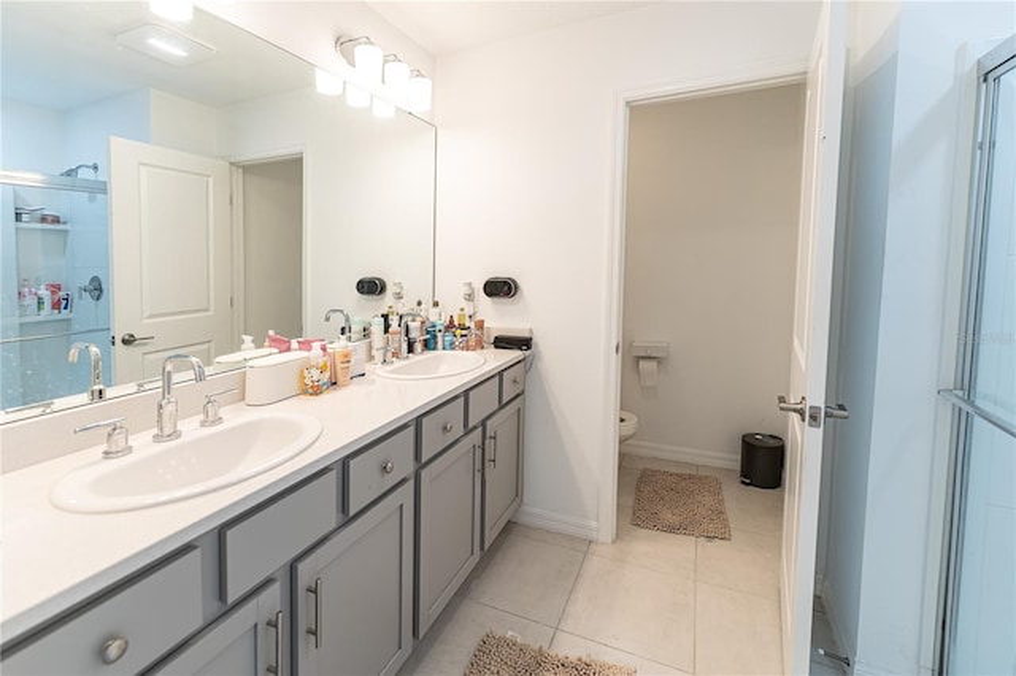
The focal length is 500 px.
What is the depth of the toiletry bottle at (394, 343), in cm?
214.8
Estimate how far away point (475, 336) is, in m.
2.404
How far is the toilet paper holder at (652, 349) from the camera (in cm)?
330.3
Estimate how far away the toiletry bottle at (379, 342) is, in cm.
208.0
